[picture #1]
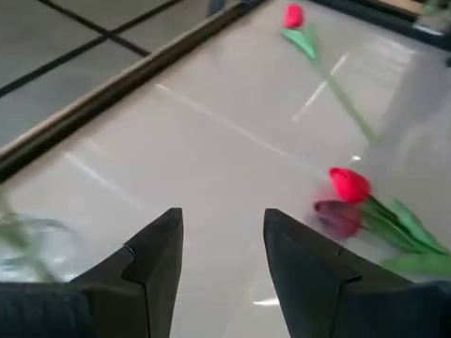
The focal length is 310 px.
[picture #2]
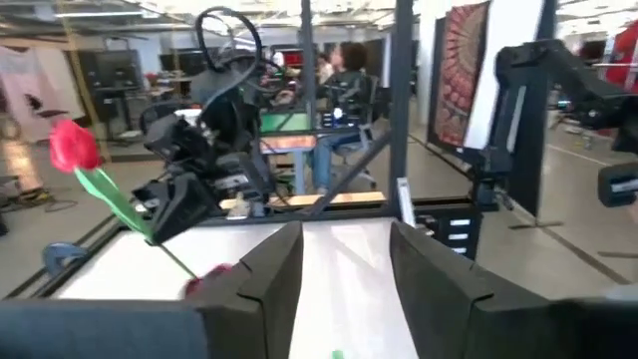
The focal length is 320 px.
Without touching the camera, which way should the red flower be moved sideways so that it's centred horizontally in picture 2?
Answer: right
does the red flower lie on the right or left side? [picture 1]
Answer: right
